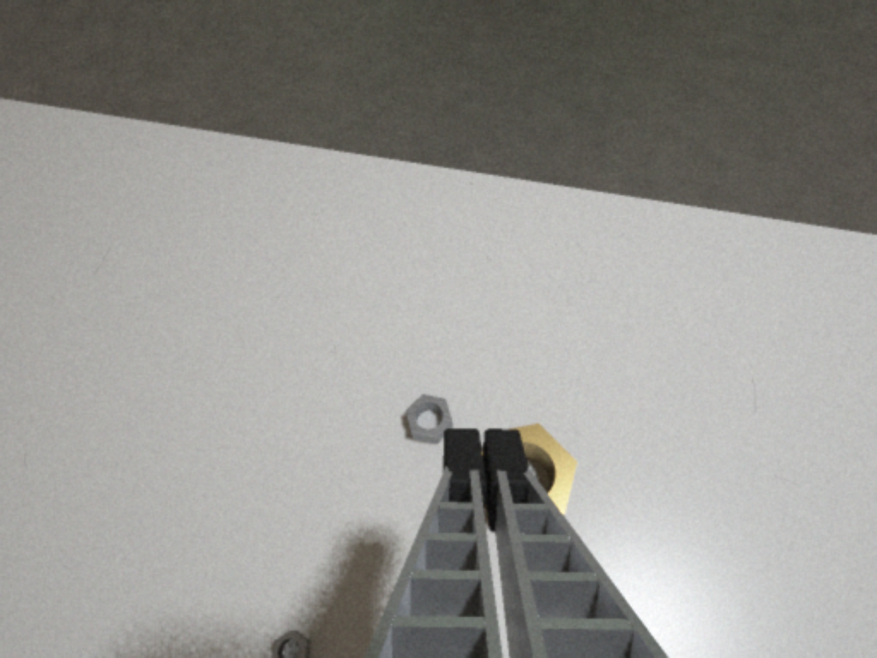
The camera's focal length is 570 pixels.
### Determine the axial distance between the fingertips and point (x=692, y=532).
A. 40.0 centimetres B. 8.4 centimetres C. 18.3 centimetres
B

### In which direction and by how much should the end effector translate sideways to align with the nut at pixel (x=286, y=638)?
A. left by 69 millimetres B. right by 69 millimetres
A

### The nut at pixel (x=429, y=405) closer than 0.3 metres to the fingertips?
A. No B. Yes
B

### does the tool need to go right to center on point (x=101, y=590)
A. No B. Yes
A

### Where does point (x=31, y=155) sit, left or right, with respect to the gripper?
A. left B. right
A

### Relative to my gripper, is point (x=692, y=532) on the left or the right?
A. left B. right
B

